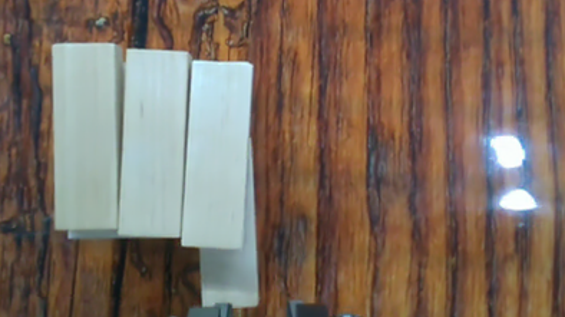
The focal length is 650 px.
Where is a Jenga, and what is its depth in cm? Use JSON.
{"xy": [152, 142], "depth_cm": 25.8}
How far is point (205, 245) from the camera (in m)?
0.258
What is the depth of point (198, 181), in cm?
25.8
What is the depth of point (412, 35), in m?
0.347
